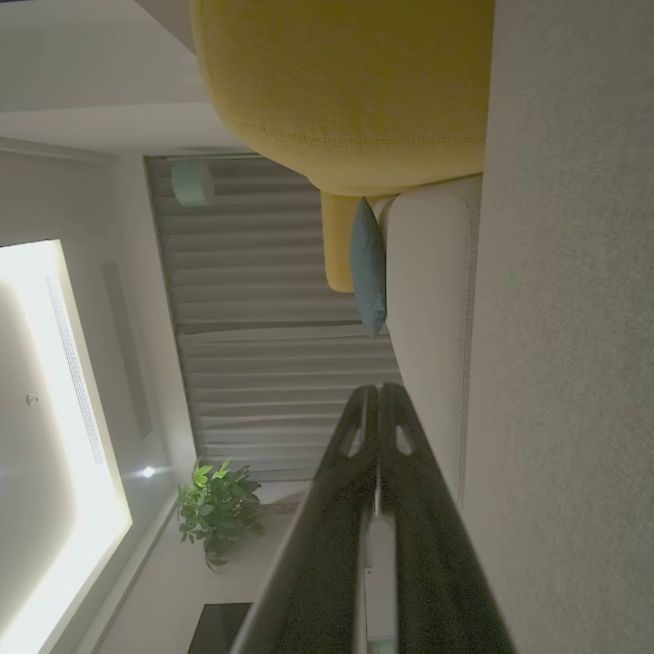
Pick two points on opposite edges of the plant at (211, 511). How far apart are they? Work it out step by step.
Physical span ≈ 70.4 cm
Endpoints: (183, 536), (250, 479)
Span in the image = √((250 - 183)² + (536 - 479)²) = 88 px
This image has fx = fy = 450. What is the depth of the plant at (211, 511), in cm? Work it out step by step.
Depth = focal length · physical span / span in the image = 450 · 70.4 / 88 = 360.0 cm
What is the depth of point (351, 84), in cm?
48.3
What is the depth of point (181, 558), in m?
3.605
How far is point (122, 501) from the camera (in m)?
3.529
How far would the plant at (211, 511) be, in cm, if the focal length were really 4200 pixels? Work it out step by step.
Depth = focal length · physical span / span in the image = 4200 · 70.4 / 88 = 3360.0 cm
